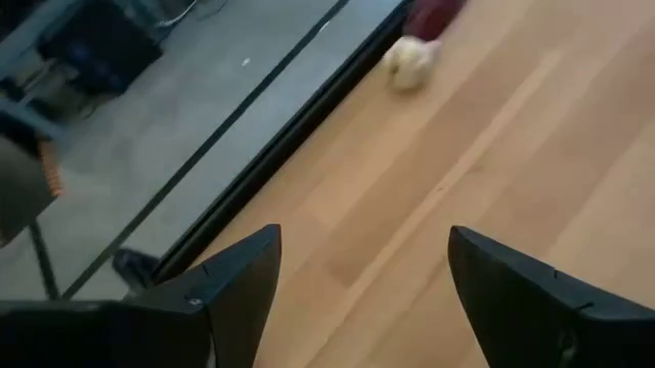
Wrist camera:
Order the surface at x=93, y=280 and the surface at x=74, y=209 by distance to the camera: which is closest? The surface at x=93, y=280
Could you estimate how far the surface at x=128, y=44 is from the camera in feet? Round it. 8 feet
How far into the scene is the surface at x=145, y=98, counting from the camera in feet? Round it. 7 feet
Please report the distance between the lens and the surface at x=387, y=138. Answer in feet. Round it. 1 foot
